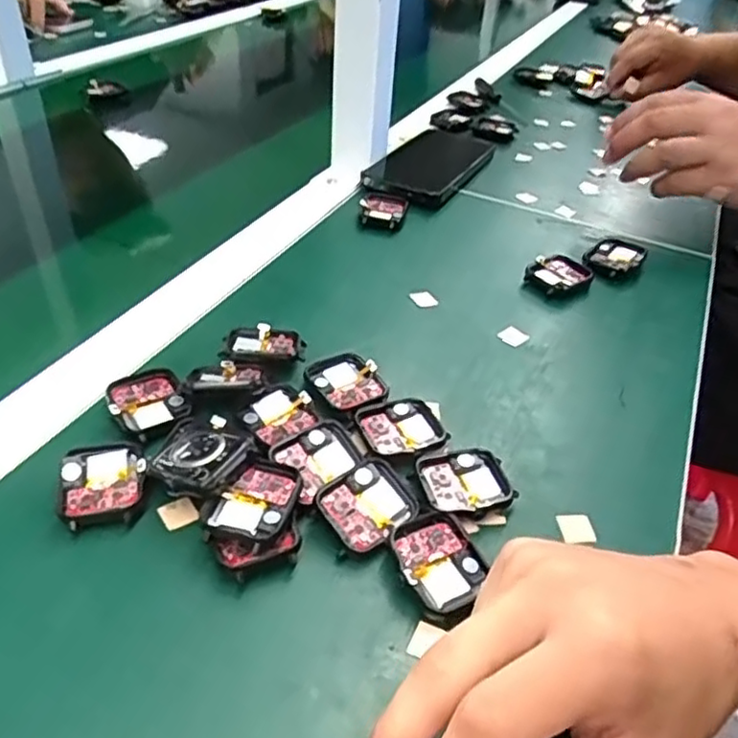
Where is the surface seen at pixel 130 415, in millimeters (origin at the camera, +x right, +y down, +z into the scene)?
(-123, 24, 342)

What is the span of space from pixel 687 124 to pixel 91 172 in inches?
44.02

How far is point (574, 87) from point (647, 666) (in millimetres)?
861

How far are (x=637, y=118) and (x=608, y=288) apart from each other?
156mm

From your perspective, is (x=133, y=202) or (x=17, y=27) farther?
(x=133, y=202)

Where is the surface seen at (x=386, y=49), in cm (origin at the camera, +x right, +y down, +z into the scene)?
(1.4, -26.0, 54.0)

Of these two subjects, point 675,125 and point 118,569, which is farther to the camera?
point 675,125

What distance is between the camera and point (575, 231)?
56.7 centimetres

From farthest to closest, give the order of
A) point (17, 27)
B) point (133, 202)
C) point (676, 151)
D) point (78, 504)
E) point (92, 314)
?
point (133, 202) → point (92, 314) → point (17, 27) → point (676, 151) → point (78, 504)

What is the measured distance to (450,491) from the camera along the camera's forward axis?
320 millimetres

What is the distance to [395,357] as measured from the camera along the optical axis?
0.413 metres

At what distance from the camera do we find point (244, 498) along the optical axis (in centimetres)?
29.5

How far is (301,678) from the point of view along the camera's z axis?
0.253 m

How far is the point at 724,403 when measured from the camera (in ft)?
2.254

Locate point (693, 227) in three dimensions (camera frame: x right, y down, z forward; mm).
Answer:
(283, -123, 578)

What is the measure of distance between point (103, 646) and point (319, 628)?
8.3 cm

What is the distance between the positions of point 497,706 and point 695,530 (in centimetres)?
126.5

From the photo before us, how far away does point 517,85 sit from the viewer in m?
0.884

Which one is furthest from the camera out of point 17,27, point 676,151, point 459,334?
point 17,27

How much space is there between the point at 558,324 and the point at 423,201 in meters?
0.187

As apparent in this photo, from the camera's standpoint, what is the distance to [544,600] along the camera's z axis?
0.692 feet

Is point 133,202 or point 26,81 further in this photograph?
point 133,202

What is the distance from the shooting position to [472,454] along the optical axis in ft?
1.095
